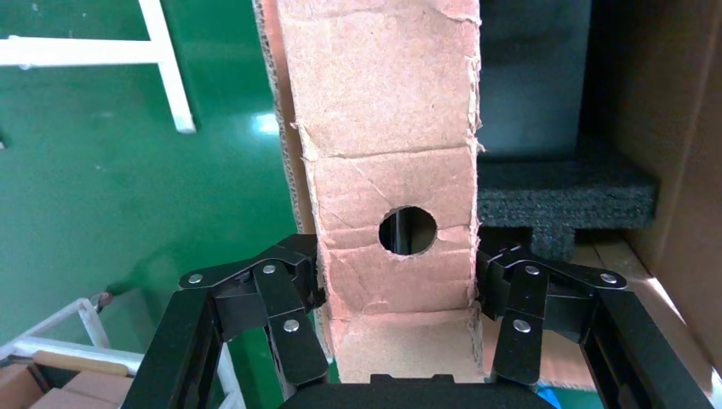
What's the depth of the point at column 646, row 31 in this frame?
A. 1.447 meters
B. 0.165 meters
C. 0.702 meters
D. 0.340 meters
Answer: D
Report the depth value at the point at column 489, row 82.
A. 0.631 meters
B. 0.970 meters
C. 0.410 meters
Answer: C
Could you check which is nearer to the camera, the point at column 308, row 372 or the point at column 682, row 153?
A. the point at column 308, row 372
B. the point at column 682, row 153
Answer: A
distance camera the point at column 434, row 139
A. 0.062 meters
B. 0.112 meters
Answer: B
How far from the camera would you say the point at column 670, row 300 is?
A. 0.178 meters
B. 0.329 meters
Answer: B
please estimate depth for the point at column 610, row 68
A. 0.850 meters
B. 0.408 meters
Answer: B
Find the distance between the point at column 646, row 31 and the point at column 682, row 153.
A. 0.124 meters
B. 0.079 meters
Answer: A
